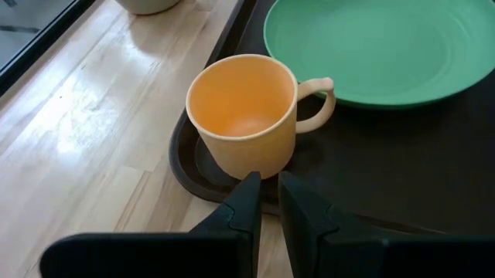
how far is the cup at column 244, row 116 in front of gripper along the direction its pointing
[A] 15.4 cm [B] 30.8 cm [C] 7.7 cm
A
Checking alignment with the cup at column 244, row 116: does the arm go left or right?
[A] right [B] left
B
